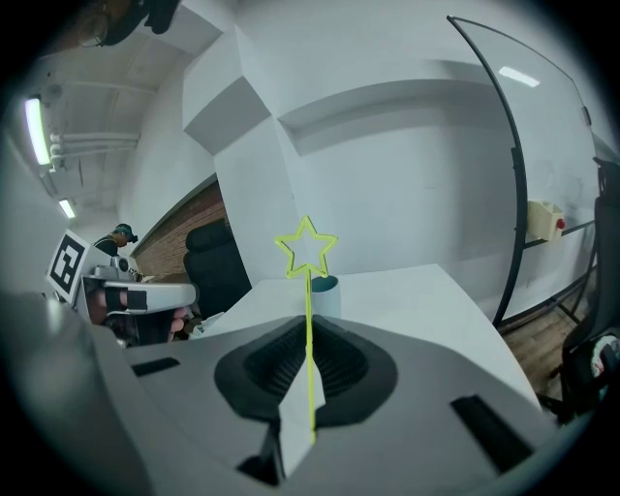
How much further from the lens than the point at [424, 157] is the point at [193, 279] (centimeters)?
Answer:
roughly 35.5 cm
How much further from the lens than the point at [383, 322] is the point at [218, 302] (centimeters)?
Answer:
roughly 54.7 cm
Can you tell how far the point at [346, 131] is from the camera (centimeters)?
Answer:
roughly 56.0 cm
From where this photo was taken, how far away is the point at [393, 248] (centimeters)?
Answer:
roughly 65.5 cm
